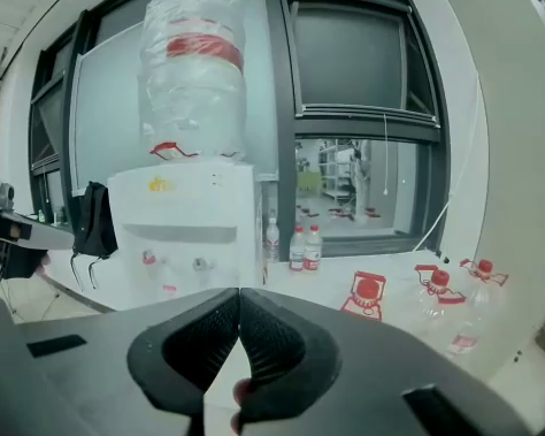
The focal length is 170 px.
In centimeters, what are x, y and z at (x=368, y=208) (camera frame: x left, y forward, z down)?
(-65.3, 114.6, -5.4)

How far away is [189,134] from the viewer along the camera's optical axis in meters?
0.264

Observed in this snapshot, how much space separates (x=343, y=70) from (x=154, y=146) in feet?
3.298

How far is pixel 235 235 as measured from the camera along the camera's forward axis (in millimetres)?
311

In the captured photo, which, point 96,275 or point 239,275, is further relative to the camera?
point 96,275

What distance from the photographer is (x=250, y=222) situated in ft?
0.901

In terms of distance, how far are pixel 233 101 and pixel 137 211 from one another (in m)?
0.289

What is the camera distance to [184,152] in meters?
0.294

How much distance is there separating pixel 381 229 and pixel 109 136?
79.36 inches

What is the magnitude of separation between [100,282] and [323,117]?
4.811 ft

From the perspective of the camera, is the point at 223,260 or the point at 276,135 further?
the point at 276,135

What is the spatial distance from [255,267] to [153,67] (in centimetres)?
44.1

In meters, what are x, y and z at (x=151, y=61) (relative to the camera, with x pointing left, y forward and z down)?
(0.230, 0.215, -0.316)

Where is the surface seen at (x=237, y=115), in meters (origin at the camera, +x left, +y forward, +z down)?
(0.067, 0.323, -0.214)

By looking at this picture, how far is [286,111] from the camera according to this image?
0.710 m

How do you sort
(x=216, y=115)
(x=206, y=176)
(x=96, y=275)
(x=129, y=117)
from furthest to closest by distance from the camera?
(x=129, y=117), (x=96, y=275), (x=216, y=115), (x=206, y=176)

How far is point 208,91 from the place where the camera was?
0.256 metres

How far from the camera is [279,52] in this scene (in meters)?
0.637

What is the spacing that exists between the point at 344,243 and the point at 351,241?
2.39 inches

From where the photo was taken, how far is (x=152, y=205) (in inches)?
10.11

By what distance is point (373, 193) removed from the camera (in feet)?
3.671

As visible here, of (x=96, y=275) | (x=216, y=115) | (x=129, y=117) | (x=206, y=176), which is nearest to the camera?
(x=206, y=176)
